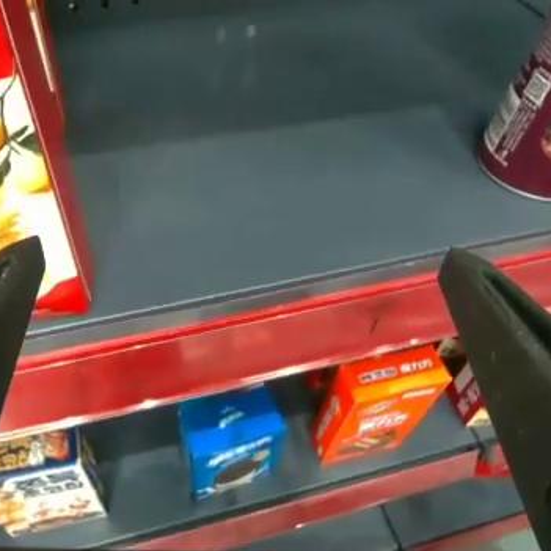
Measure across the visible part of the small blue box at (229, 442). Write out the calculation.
Real size ≈ 9.8 cm
Endpoints: (188, 451), (286, 431)
Size in the image = sqrt((286 - 188)^2 + (451 - 431)^2) = 100 px
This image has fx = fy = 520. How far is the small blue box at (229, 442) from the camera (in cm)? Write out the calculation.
Distance = focal length * real size / size in the image = 520 * 9.8 / 100 = 51.0 cm
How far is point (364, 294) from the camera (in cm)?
25.4
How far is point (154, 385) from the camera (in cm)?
25.3
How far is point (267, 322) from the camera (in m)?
0.250
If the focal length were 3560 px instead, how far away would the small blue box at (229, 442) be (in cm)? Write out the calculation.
Distance = focal length * real size / size in the image = 3560 * 9.8 / 100 = 348.9 cm
